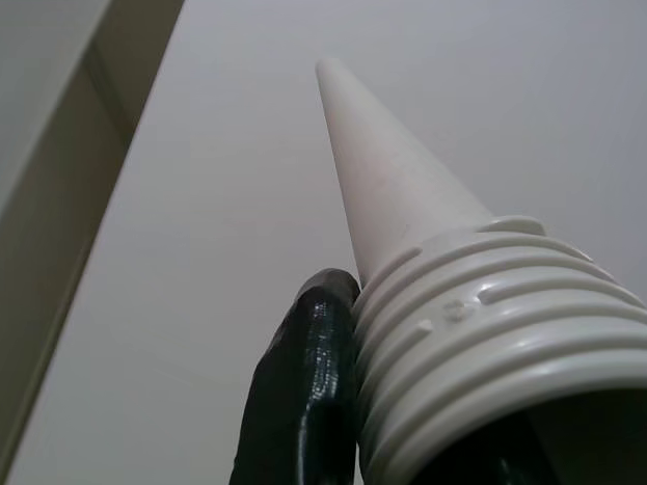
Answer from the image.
Range to the surface at 376,249 (inches)? Digits only.
3.3
Is the surface at 572,263 located more distant from the camera compared to the surface at 355,157? Answer yes or no.
no
How far from the camera would you say the surface at 412,249 is (inches)? Digits only.
2.8
What is the distance between the camera and the surface at 450,294 (inches)? Digits only.
2.4
